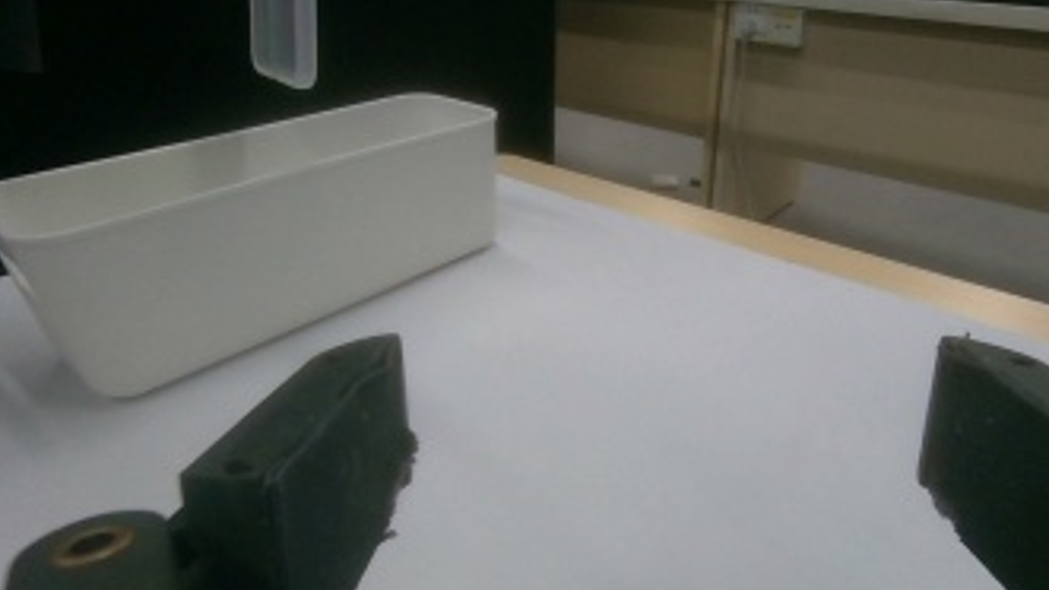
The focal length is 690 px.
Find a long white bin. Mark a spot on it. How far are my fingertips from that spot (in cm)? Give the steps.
Where the fingertips would meet: pixel (658, 366), depth ≈ 11.2 cm
Long white bin: pixel (191, 245), depth ≈ 33.6 cm
Forward = object depth − fingertip depth = 33.6 − 11.2 = 22.4 cm
Right of the fingertips ≈ -21.1 cm
Down from the fingertips ≈ -4.6 cm
Distance = √(forward² + right² + down²) = √(22.4² + (-21.1)² + (-4.6)²) = 31.1 cm
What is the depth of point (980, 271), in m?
2.025
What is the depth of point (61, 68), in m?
0.820
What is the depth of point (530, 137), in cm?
156.5
